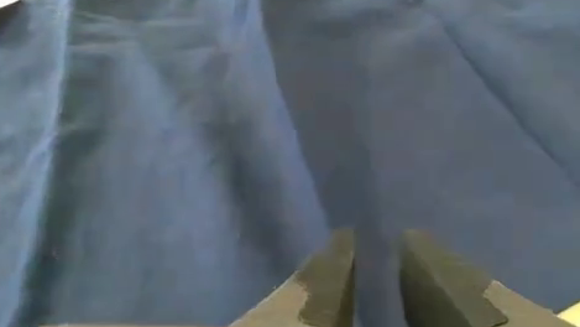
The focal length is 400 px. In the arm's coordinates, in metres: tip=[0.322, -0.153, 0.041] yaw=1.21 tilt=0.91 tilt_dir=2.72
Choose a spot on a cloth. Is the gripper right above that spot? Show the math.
Cloth: at (382, 93)
Where the gripper would land: (355, 299)
Offset right in the image: about 0.017 m
Offset up in the image: about 0.103 m
Image right, in the arm's axes = (cos(yaw), sin(yaw)) = (cos(1.21), sin(1.21)) = (0.353, 0.936)
Image up, in the arm's axes = (-sin(yaw), cos(yaw)) = (-0.936, 0.353)
Move = offset right * image right + offset up * image up = 0.017 * (0.353, 0.936) + 0.103 * (-0.936, 0.353) = (-0.090, 0.052) m
New position = tip + move = (0.322, -0.153) + (-0.090, 0.052) = (0.232, -0.101) m
Length of the move = sqrt((-0.090)^2 + 0.052^2) = 0.104 m
Lined up (within 0.02 m)? 0.104 >= 0.02, so no
